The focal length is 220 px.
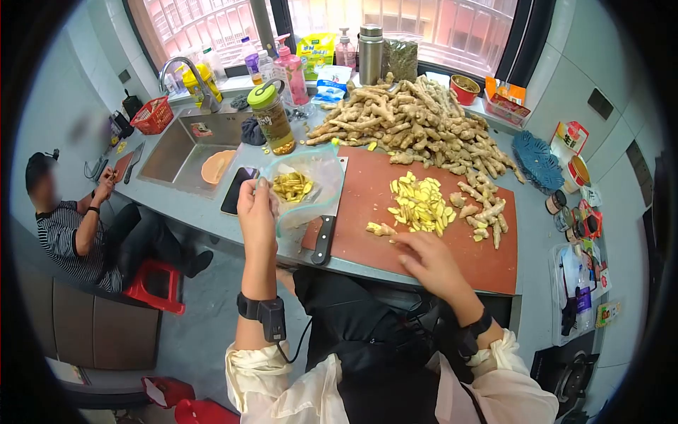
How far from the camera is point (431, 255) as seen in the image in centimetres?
32.0

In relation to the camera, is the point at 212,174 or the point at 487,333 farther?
the point at 212,174

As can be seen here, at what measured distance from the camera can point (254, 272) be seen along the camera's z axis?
11.38 inches

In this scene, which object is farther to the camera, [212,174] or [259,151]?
[212,174]

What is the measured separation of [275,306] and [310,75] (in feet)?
2.520

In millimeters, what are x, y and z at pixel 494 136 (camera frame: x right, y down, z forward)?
(563, -258, 613)

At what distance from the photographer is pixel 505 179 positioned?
0.518 meters

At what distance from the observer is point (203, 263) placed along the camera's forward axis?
1.207 metres

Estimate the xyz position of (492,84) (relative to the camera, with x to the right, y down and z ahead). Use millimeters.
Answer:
(592, -473, 580)

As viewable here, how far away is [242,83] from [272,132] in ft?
1.627

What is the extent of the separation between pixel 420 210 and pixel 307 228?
10.25 inches

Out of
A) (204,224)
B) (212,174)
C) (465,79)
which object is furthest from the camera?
(212,174)

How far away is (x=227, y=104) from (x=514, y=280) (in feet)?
3.912

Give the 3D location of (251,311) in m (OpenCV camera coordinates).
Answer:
(-0.133, 0.156, 0.277)

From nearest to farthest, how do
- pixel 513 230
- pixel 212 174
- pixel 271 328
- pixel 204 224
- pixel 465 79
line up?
pixel 271 328, pixel 513 230, pixel 204 224, pixel 465 79, pixel 212 174

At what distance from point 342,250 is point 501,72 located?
870mm

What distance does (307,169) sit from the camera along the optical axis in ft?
1.761

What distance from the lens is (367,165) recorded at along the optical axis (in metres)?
0.553

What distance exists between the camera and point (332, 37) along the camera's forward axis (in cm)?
63.3

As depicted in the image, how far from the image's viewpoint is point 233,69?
81.7cm

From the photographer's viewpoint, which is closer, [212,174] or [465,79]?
[465,79]

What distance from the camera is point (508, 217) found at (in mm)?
453

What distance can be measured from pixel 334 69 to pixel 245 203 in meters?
0.633
